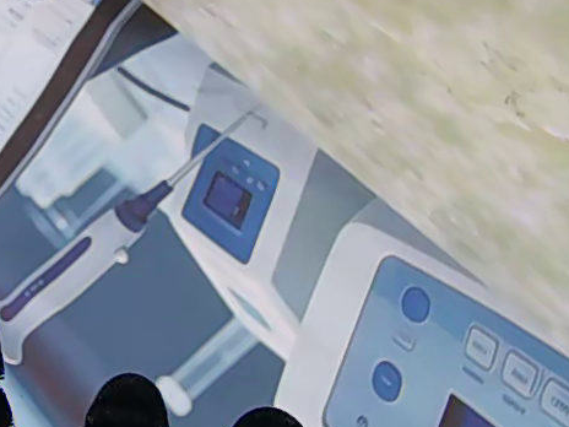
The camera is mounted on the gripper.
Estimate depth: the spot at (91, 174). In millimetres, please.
Looks like 748 millimetres.
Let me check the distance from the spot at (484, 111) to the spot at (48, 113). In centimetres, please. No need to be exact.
Close to 56 centimetres.
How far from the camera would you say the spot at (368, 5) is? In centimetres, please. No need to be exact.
The camera is 37 centimetres from the spot at (368, 5).
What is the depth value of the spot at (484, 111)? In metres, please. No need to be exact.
Maybe 0.38 metres.
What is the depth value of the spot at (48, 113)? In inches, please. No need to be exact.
31 inches from the camera.
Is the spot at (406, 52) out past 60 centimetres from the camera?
no
